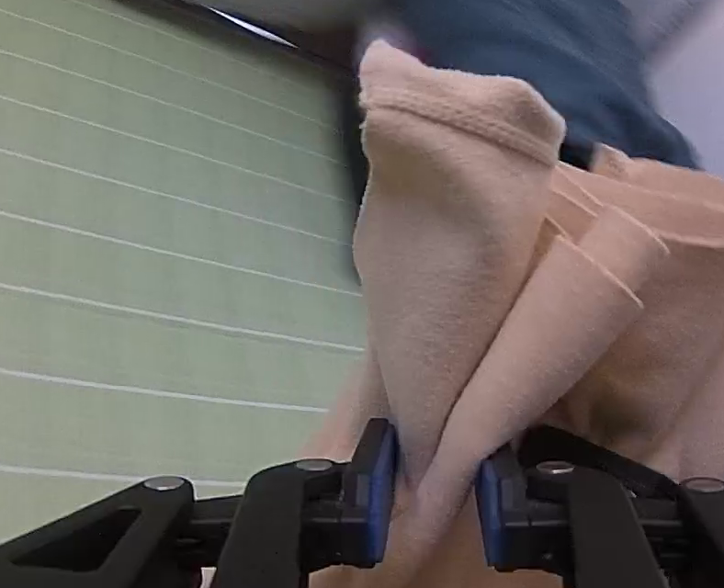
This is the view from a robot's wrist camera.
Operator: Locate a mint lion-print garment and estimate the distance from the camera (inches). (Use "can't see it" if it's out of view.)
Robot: can't see it
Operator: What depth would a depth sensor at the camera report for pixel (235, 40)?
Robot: 22.2 inches
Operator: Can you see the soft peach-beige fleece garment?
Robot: yes
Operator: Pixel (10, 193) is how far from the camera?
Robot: 12.8 inches
